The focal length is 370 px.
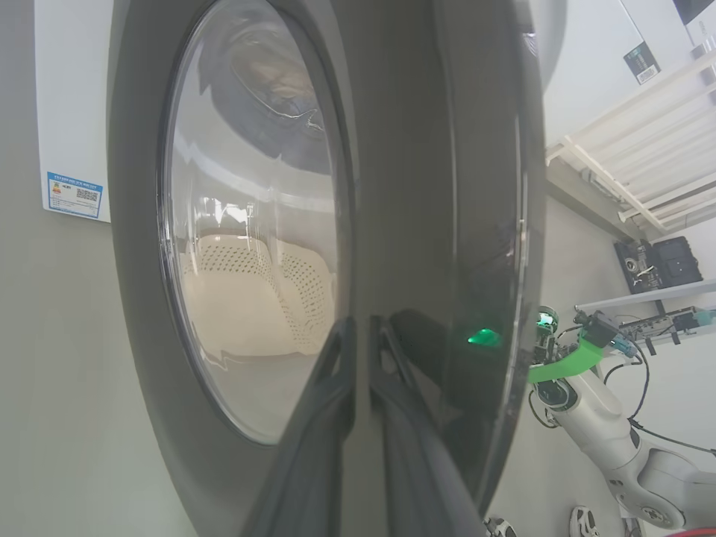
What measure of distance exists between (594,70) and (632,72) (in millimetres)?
61

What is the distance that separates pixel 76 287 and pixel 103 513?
1.109ft

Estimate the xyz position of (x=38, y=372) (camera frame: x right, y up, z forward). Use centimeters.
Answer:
(-46.0, -15.0, 51.9)

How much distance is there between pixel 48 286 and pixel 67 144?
0.272 meters

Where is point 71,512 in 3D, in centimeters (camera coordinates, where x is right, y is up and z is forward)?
(-38.6, -32.9, 48.3)

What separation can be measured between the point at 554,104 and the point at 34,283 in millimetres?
797

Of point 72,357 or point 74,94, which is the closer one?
point 74,94

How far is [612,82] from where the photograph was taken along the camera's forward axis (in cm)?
42.3

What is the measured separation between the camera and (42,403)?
509 millimetres

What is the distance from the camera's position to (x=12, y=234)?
1.831 feet

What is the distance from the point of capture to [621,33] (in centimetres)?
36.2

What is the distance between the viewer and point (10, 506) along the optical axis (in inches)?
17.66

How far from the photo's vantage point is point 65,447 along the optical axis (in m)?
0.506

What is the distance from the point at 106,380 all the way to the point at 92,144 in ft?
1.183

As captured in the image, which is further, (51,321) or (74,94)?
(51,321)

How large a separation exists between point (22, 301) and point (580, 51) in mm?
820

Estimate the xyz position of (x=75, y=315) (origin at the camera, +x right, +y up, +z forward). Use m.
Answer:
(-0.446, -0.075, 0.572)

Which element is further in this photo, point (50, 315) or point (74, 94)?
point (50, 315)

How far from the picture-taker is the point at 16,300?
53.4cm

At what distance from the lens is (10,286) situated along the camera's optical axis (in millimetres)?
535

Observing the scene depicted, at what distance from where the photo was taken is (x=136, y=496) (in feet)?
1.743
